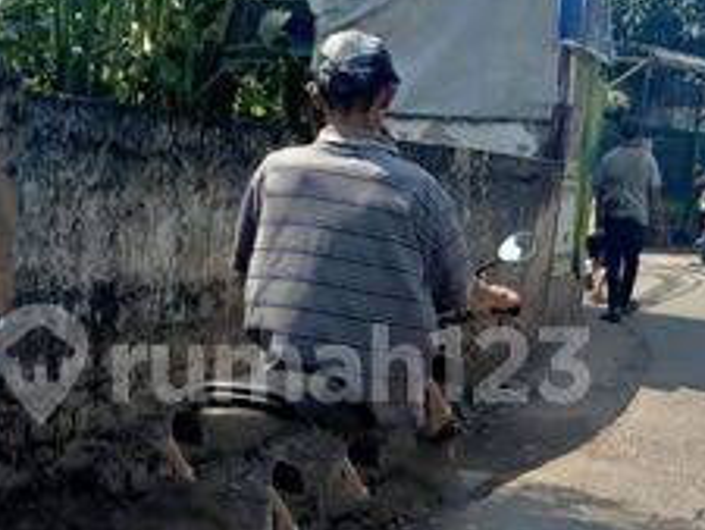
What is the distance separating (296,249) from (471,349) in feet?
17.7

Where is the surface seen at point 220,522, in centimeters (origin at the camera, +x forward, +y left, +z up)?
(400, 33, -65)

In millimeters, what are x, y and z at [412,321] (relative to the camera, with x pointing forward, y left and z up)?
(4281, -157, -152)

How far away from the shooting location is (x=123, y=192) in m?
6.01

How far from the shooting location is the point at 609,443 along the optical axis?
28.1ft

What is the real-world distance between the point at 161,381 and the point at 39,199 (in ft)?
4.30

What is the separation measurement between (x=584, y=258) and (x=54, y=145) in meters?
9.37

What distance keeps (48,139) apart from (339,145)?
144cm

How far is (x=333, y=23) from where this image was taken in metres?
13.3

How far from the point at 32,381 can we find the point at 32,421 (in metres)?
0.14

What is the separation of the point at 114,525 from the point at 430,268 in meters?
2.07

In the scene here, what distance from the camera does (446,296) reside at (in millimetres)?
4422

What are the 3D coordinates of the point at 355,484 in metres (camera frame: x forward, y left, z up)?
(4.13, -0.01, -0.57)

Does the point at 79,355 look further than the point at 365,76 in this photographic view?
Yes

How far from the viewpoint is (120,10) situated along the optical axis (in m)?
6.17

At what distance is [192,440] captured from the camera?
162 inches

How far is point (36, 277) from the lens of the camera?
5.43 meters

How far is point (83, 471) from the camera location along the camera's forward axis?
19.0 ft

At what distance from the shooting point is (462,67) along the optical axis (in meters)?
13.1
